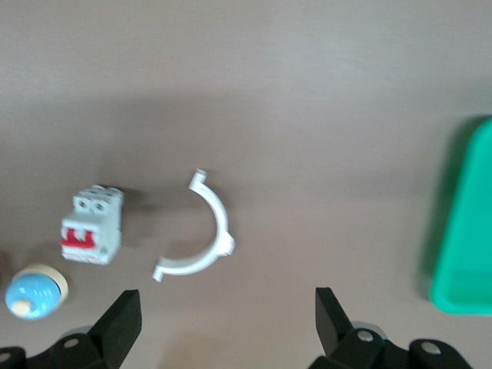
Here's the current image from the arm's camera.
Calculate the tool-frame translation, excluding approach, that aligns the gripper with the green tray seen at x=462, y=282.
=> Right 316 mm / down 106 mm
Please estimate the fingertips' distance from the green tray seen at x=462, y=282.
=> About 409 mm
